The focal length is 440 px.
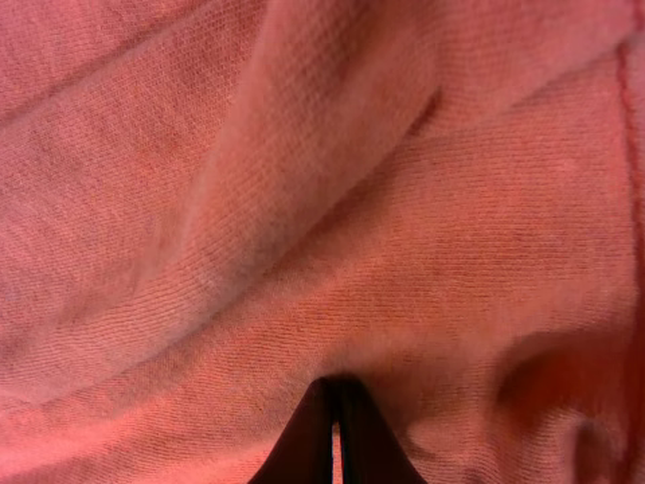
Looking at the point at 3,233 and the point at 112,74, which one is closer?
the point at 112,74

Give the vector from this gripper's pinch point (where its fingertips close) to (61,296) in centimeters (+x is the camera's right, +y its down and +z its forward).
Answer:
(-6.6, -2.2, 0.9)

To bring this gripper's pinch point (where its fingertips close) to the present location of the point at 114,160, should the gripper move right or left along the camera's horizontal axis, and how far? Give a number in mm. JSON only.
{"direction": "left", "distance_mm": 46}

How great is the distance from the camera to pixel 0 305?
0.11 meters

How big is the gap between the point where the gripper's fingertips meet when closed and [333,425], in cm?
0.9

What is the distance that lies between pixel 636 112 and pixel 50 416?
151mm

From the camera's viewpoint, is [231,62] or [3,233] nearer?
[231,62]

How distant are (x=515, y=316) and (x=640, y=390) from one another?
0.03 meters

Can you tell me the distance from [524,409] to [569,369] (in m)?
0.01

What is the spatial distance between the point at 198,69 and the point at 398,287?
0.178 ft

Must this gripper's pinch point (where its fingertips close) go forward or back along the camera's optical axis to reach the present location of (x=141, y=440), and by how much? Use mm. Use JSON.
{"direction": "forward", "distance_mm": 23}

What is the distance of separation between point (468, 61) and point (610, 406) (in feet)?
0.23

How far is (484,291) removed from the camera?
79 millimetres

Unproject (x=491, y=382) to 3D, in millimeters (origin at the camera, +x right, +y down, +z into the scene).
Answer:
(34, 28, 85)

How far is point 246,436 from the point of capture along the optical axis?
10.5 cm

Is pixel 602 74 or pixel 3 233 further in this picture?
pixel 3 233

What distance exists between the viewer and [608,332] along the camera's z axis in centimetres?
7.7

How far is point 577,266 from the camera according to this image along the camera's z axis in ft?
0.24

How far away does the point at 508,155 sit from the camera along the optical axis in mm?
71

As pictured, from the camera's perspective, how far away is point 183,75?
80 mm

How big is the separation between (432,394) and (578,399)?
1.10 inches

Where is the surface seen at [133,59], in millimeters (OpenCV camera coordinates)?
(-34, -33, 81)

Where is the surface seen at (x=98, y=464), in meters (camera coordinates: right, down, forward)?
(-0.064, 0.064, 0.127)

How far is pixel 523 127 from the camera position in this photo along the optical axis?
0.225ft

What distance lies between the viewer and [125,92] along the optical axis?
0.273ft
